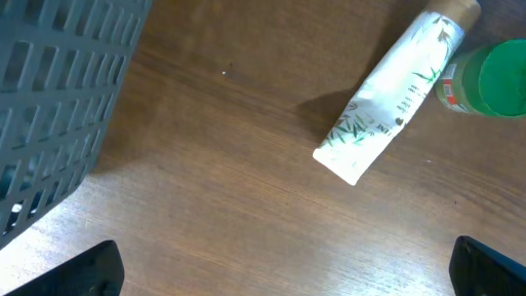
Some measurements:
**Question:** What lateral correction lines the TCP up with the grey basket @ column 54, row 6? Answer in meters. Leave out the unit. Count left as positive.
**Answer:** 0.125

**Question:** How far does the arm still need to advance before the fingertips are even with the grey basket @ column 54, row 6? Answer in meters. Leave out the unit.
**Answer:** 0.119

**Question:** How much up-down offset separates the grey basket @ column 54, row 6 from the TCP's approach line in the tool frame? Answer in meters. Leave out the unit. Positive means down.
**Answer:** -0.058

